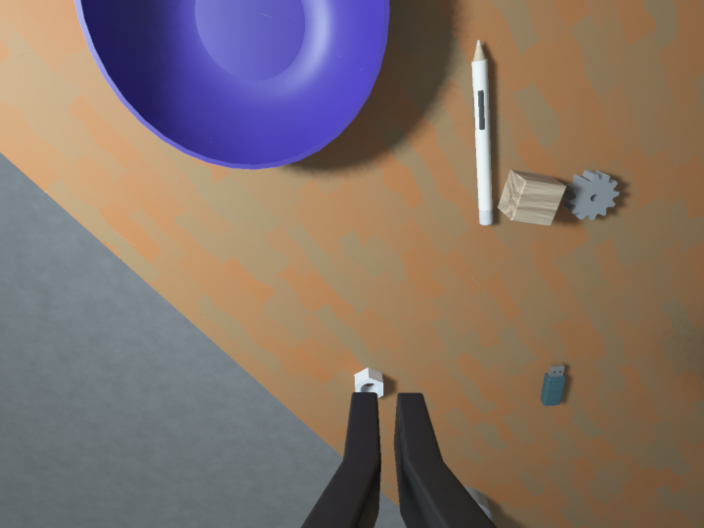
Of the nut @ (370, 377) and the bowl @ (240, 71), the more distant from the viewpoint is the nut.
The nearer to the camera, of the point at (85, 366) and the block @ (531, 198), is the block @ (531, 198).
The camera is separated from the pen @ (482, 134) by 27.9 centimeters.
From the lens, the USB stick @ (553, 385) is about 38.4 centimeters away.
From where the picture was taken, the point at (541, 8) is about 25.5 centimeters away.
